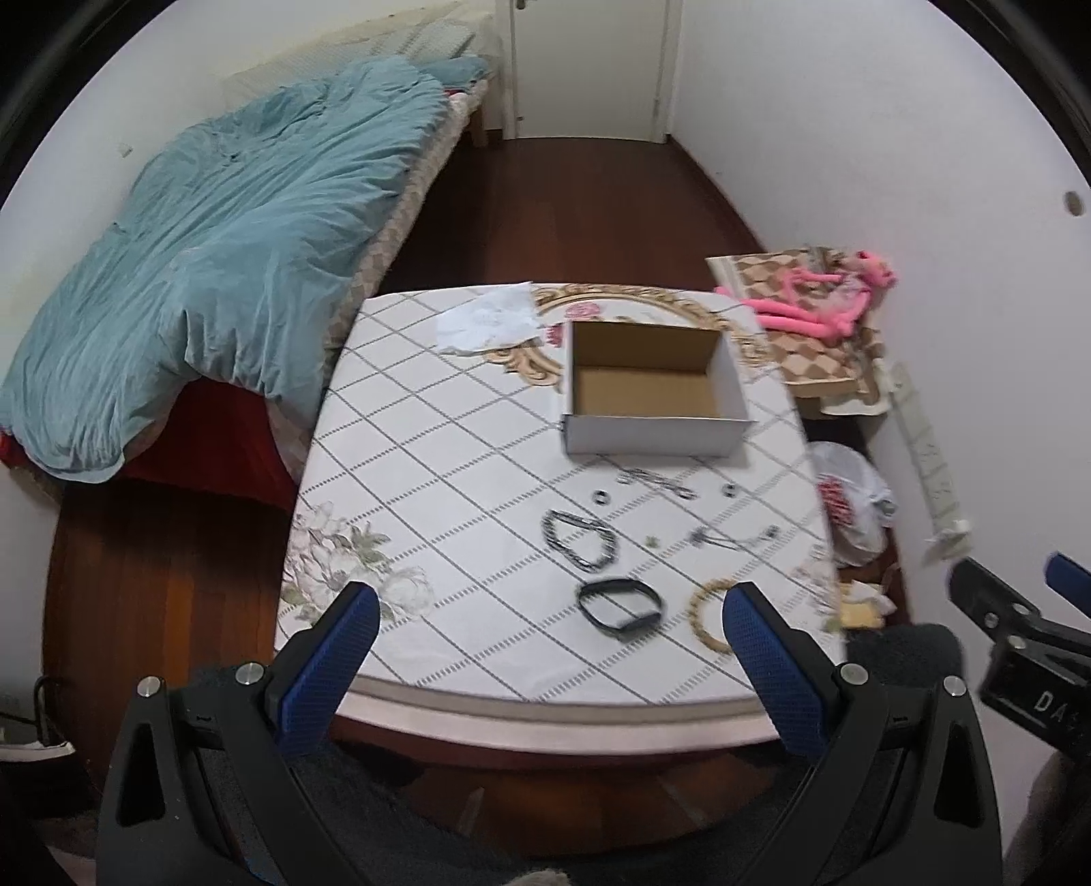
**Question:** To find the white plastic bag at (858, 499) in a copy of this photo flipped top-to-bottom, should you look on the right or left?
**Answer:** right

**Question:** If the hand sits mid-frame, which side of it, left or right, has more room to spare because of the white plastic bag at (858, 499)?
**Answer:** left

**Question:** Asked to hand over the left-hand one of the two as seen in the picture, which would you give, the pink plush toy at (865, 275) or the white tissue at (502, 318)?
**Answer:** the white tissue

